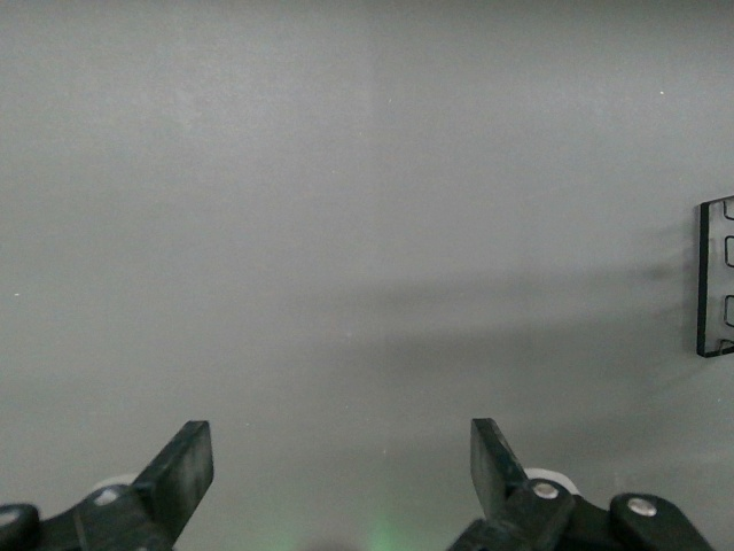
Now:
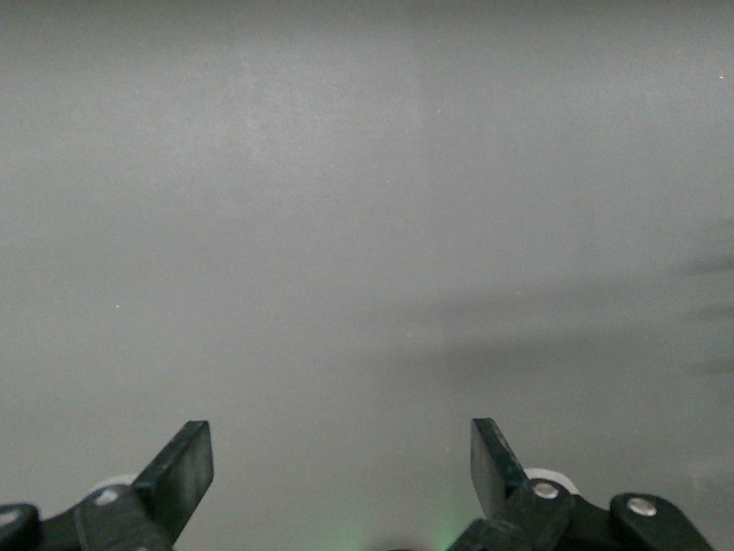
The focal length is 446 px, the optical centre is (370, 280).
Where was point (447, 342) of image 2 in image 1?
[389, 343]
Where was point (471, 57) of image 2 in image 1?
[426, 47]
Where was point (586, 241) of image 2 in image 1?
[530, 245]
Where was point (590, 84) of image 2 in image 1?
[541, 86]
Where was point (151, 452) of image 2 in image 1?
[56, 460]
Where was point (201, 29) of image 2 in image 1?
out of view
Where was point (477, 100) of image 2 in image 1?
[430, 92]
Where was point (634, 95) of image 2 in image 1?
[583, 102]
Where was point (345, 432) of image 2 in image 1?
[279, 435]
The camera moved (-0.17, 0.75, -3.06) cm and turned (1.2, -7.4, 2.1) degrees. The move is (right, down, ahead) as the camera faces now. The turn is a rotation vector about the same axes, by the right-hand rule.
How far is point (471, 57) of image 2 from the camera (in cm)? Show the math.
Match in image 1: (426, 47)
Lens distortion: small
Corrected for the turn = (426, 47) rotated by (-1.2, 7.4, -2.1) degrees = (476, 50)
Disparity in y = 50 - 57 = -7 px, too small to triangulate
Depth by eye ~ 54.0 cm
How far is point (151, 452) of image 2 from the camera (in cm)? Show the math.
Match in image 1: (56, 460)
Lens distortion: small
Corrected for the turn = (56, 460) rotated by (-1.2, 7.4, -2.1) degrees = (139, 466)
Disparity in y = 466 - 452 = 14 px
Pixels from centre = 466 - 280 = 186 px
Depth = (focal length * move down - pixels from centre * move ahead) / disparity = (446 * 0.75 - 186 * (-3.06)) / 14 = (334.5 - (-569.16)) / 14 = 903.66 / 14 = 64.5 cm
